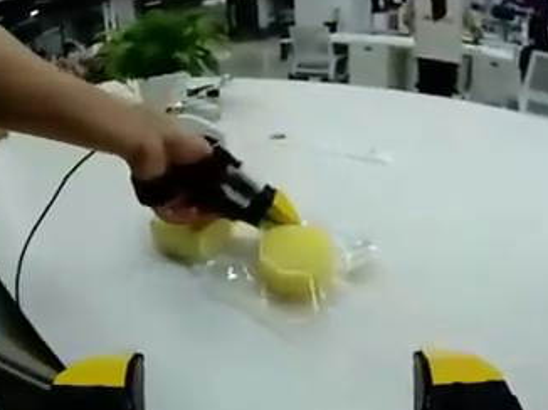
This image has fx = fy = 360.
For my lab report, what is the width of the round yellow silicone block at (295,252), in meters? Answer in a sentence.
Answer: The span of the round yellow silicone block at (295,252) from edge to edge is 0.073 meters.
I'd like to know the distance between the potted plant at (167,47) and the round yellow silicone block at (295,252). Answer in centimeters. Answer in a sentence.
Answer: The Euclidean distance from the potted plant at (167,47) to the round yellow silicone block at (295,252) measures 77.5 centimeters.
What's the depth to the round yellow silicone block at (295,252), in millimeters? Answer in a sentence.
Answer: Seen from the camera, the round yellow silicone block at (295,252) lies at a depth of 353 millimeters.
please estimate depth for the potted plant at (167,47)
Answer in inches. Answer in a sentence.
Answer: The camera sees the potted plant at (167,47) at a depth of 34.5 inches.
